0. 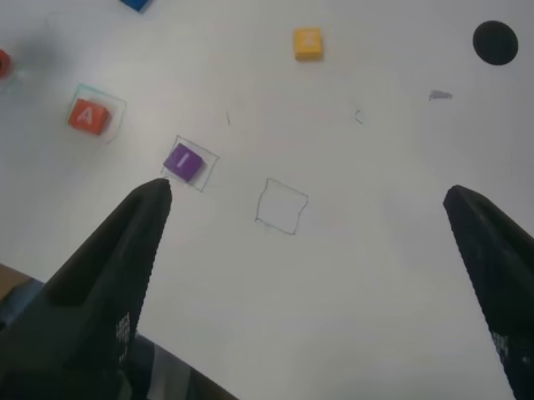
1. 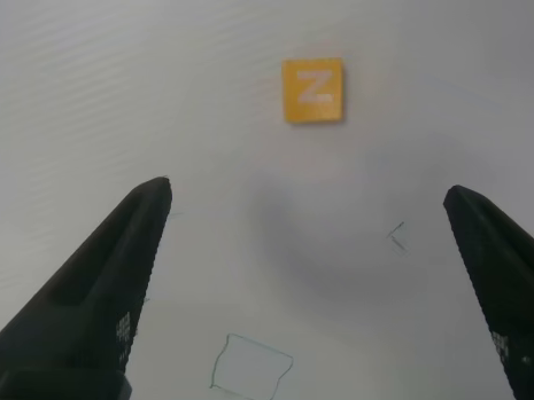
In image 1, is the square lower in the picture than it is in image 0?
No

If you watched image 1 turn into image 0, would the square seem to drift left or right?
Left

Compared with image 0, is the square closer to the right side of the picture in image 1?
Yes

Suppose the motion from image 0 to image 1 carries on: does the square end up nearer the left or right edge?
Right

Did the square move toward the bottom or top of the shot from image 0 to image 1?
Top

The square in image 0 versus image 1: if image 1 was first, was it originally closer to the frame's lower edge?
No

